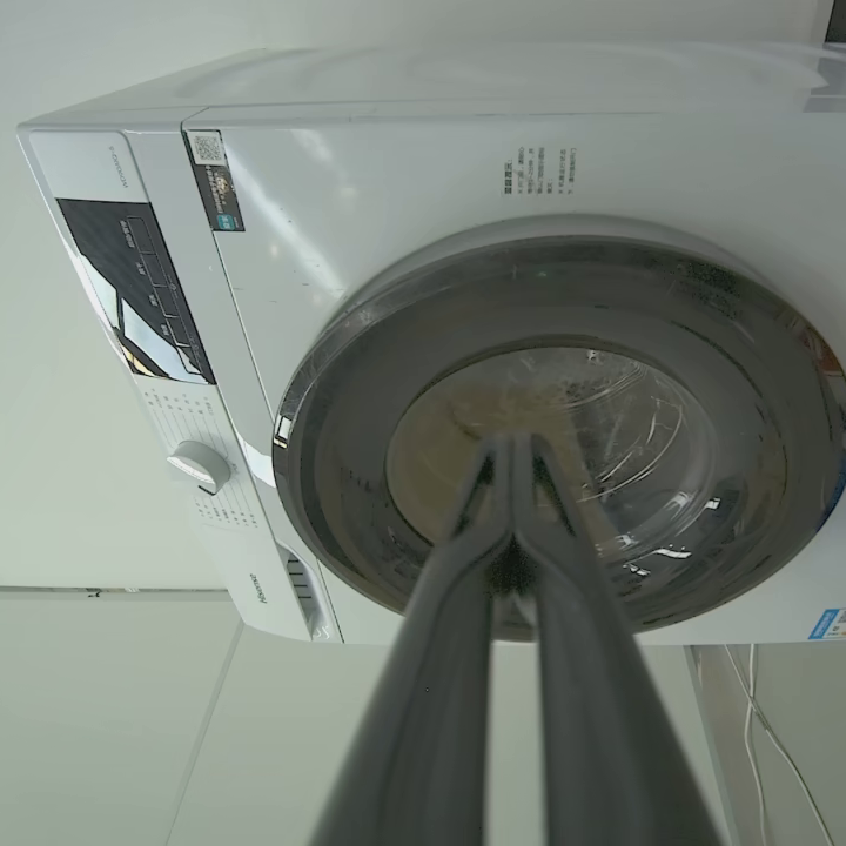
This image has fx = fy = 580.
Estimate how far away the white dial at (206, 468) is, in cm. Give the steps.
Actual size ≈ 5.5 cm
Edges: (178, 445), (225, 484)
Size in pixels = √((225 − 178)² + (484 − 445)²) = 61 px
Distance = focal length × actual size / size in pixels = 580 × 5.5 / 61 = 52.3 cm
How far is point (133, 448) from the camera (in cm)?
125.4
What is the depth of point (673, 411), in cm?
53.4
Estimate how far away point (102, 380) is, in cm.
114.0
